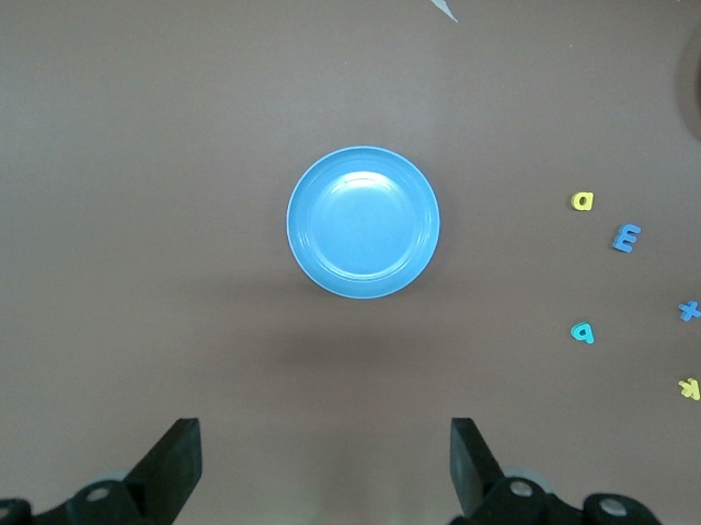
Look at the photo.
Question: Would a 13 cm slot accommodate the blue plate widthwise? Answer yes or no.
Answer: no

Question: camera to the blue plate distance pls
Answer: about 56.6 cm

